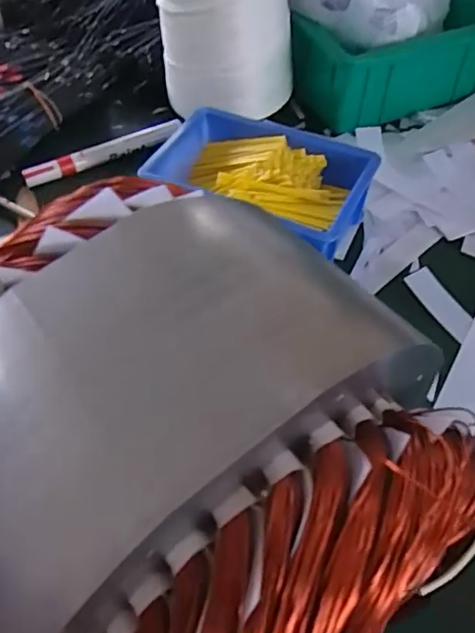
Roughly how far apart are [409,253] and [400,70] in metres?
0.156

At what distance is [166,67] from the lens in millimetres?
486

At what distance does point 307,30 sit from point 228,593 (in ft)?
1.539

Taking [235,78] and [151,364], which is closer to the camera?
[151,364]

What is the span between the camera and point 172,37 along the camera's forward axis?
0.456 m

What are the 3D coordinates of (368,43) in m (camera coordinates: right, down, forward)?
(0.103, -0.218, 0.456)

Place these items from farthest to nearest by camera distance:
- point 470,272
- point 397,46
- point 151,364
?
point 397,46, point 470,272, point 151,364

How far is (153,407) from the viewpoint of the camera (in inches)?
6.02

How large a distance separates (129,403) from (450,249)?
1.076ft

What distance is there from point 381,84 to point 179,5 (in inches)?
6.75

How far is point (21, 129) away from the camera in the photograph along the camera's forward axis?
18.50 inches

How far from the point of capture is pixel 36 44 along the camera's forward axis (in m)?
0.534

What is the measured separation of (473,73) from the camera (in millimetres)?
505

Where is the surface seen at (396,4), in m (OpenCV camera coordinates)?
(0.121, -0.239, 0.440)

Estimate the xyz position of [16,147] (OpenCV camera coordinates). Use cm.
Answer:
(-18.6, -14.2, 46.0)

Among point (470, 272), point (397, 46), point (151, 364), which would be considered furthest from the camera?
point (397, 46)

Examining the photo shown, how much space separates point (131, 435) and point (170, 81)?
1.374ft

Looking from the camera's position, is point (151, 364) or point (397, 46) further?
point (397, 46)

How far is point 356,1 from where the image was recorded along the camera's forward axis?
0.435 metres

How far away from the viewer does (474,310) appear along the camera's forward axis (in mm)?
383

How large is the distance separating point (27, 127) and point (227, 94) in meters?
0.174

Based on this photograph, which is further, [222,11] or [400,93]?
[400,93]

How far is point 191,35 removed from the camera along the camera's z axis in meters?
0.446
